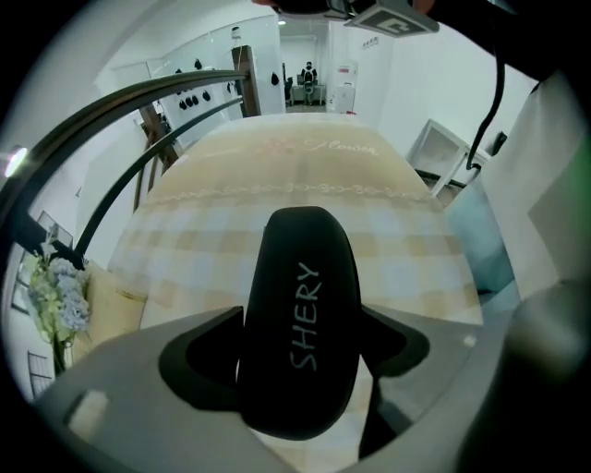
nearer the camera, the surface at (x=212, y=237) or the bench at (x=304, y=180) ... surface at (x=212, y=237)
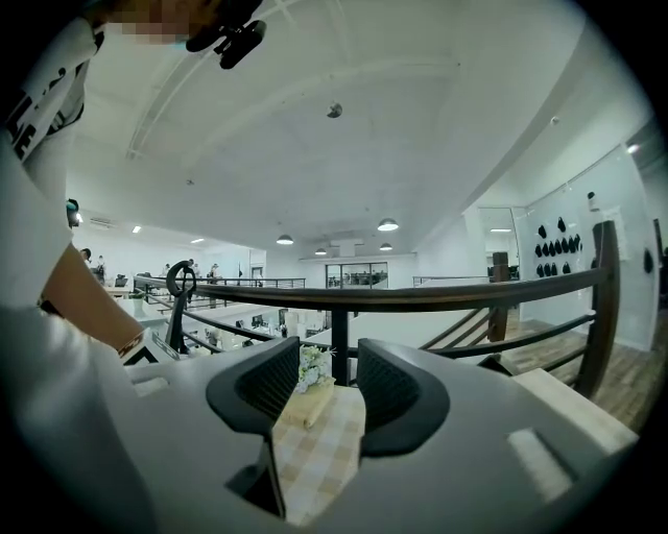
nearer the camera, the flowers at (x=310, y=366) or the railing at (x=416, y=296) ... flowers
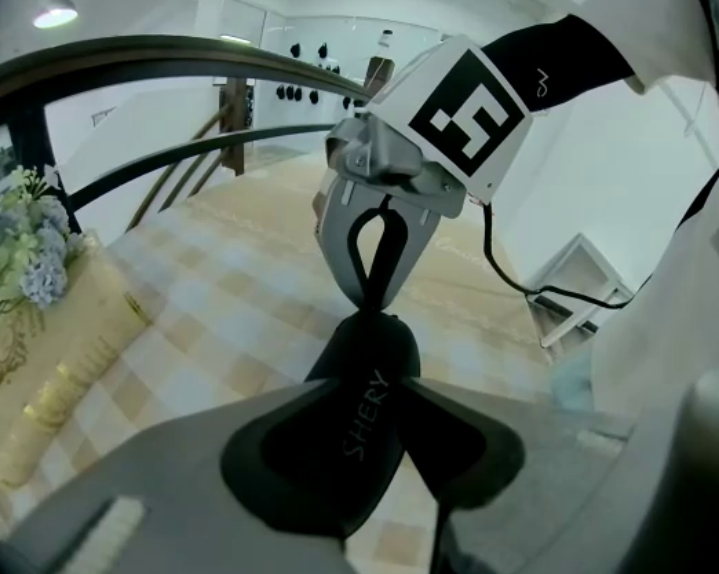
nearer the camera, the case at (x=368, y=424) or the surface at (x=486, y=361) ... case at (x=368, y=424)
